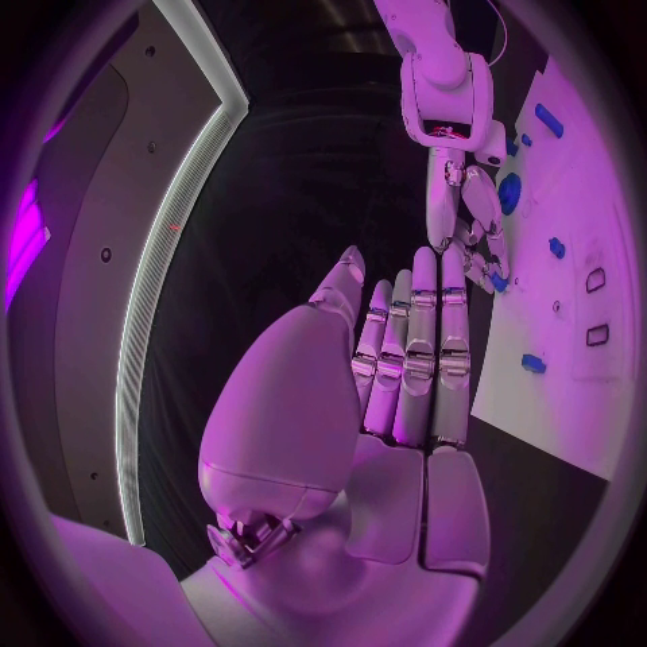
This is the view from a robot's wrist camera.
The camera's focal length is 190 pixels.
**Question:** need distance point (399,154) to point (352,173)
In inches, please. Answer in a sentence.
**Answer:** They're about 8.3 inches apart.

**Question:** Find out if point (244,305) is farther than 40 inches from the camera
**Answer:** No

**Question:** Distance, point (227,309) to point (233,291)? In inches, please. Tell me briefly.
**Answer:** Straight line: 2.5 inches.

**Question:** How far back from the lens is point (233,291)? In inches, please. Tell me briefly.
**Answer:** 27.1 inches.

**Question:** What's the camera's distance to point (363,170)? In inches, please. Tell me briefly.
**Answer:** Around 24.2 inches.

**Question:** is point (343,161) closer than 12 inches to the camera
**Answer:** No

